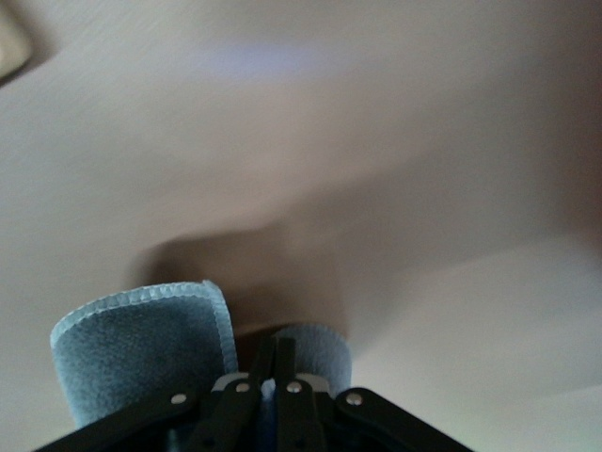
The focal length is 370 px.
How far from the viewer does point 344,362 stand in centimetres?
21.0

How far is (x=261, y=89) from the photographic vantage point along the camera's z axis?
138 millimetres

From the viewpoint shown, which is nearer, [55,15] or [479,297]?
[55,15]

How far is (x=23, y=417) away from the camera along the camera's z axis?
25.1 centimetres

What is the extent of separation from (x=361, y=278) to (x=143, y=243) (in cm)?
11.1

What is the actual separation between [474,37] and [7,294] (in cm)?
24.8

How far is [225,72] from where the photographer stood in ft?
0.442

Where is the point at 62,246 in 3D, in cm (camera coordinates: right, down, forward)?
(-11.6, 0.9, 17.4)

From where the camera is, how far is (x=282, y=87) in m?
0.138

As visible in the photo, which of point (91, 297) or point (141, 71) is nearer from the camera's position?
point (141, 71)

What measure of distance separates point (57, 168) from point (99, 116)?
0.105ft

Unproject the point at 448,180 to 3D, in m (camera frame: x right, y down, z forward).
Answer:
(0.065, -0.021, 0.163)

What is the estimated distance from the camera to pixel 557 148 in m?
0.156

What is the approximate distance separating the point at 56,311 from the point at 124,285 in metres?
0.045

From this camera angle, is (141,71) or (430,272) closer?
(141,71)

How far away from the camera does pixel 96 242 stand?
17.4 cm

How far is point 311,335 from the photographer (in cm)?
19.9
